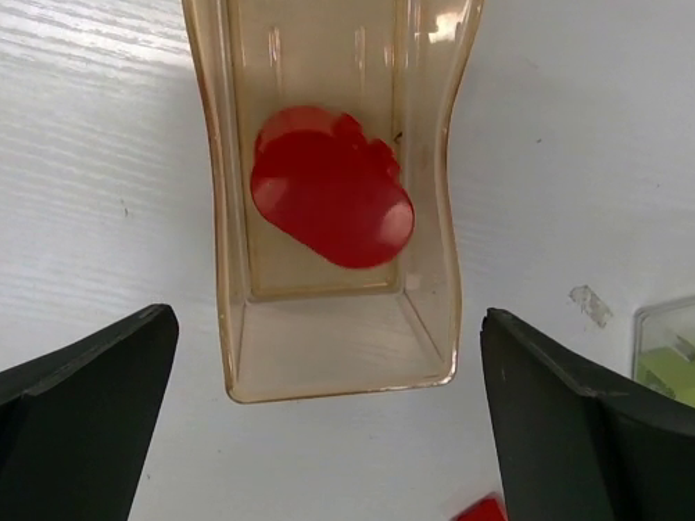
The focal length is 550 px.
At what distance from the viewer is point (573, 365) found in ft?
0.323

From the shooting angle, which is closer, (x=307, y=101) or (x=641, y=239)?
(x=307, y=101)

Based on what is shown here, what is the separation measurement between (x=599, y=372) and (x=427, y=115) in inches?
5.80

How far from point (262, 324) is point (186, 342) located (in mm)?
36

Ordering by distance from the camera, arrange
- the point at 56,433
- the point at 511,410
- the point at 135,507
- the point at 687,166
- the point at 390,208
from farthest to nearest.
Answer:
the point at 135,507 → the point at 687,166 → the point at 390,208 → the point at 511,410 → the point at 56,433

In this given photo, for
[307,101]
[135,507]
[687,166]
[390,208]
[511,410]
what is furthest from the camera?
[135,507]

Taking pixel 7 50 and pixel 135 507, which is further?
pixel 135 507

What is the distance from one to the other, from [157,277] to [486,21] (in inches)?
6.64

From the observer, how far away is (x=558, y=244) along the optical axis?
0.252m

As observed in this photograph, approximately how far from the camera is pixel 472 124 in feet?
0.735

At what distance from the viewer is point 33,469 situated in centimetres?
8.5

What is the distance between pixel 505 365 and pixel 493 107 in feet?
0.443

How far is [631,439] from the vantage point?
66 millimetres

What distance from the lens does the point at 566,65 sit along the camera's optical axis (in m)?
0.220

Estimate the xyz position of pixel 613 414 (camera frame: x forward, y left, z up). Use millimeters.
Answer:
(75, -37, -21)

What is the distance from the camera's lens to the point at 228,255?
22.9 centimetres

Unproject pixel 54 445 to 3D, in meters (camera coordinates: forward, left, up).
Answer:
(0.091, 0.050, -0.031)

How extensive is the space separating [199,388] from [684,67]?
0.255m

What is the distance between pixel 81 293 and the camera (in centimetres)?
22.9

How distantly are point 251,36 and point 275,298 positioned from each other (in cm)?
10.8

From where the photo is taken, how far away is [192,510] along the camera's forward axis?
0.284m

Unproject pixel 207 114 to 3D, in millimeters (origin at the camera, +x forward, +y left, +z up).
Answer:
(171, 44, 46)

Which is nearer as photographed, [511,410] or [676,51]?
[511,410]
